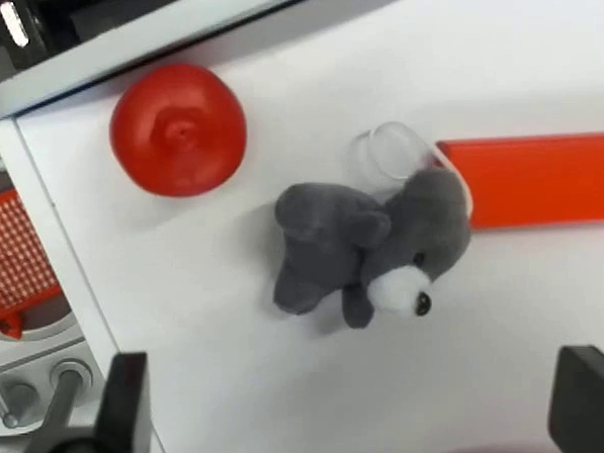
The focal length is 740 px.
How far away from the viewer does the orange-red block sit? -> About 24.8 centimetres.
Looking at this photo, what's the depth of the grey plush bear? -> Estimated at 23.6 centimetres.
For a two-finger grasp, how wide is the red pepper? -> 3.8 centimetres, roughly.
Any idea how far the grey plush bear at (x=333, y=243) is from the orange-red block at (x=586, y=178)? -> Just about 9.0 centimetres.
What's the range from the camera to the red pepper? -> The camera is 21.0 centimetres from the red pepper.
